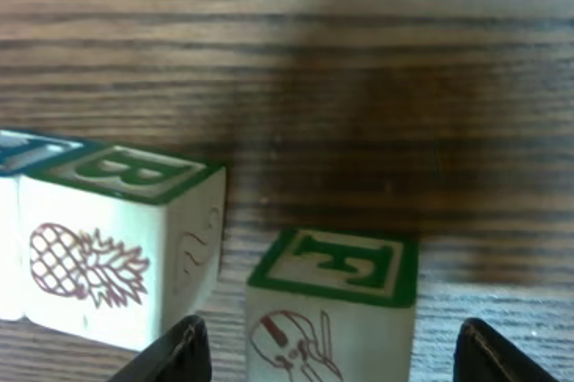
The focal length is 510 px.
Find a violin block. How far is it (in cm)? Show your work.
Pixel: (331, 284)
Edges: (246, 329), (411, 344)
Apparent size = sqrt((411 - 246)^2 + (344 - 329)^2) = 166 px
Real size: about 2.7 cm
Distance from the camera = focal length * real size / apparent size = 510 * 2.7 / 166 = 8.3 cm
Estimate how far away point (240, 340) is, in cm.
12.6
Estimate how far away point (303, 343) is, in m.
0.084
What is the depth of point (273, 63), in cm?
10.7
